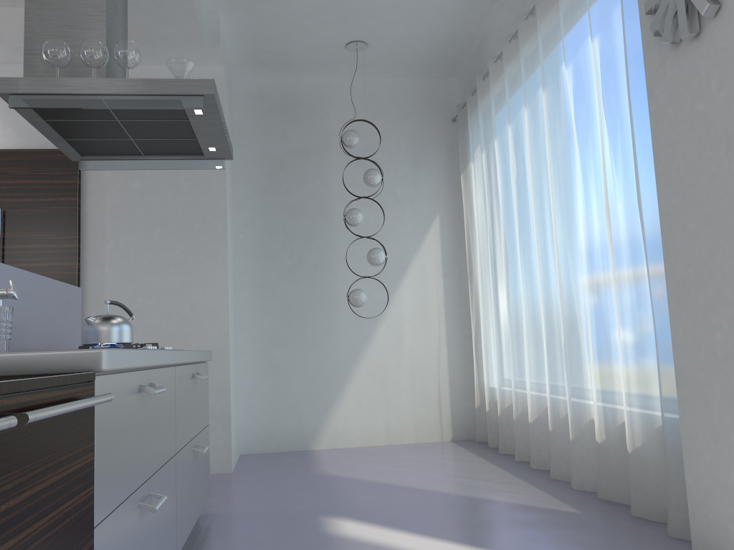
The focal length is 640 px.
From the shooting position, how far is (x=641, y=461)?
10.0ft

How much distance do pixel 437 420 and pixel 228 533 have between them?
9.94 feet

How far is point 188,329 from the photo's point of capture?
4.86 m

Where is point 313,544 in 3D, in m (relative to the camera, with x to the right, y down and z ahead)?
(-0.24, 1.24, 2.91)

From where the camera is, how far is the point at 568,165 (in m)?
3.81

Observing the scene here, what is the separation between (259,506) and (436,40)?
158 inches

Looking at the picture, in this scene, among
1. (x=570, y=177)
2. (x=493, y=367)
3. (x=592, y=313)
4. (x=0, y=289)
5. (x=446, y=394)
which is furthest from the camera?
(x=446, y=394)

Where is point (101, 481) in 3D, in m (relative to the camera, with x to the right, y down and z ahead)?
(-0.65, 0.50, 1.55)

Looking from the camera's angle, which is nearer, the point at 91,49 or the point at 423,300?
the point at 91,49

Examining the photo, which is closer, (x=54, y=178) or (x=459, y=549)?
(x=459, y=549)

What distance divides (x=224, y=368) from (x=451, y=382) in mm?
2180

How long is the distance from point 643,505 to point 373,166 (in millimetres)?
3938

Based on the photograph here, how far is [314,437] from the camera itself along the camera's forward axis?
18.8ft

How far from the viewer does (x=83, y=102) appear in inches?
108

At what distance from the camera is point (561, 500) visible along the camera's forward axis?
3.52 meters

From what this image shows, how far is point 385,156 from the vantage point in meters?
6.12

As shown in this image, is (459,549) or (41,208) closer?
(459,549)

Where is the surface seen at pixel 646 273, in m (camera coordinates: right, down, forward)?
(1.35, -0.01, 3.07)

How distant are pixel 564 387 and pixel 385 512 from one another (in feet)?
4.54

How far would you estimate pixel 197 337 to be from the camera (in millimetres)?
4862

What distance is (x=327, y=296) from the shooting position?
5.89 m

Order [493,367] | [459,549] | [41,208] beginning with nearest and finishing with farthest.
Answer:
[459,549], [41,208], [493,367]

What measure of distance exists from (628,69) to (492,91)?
2.02m
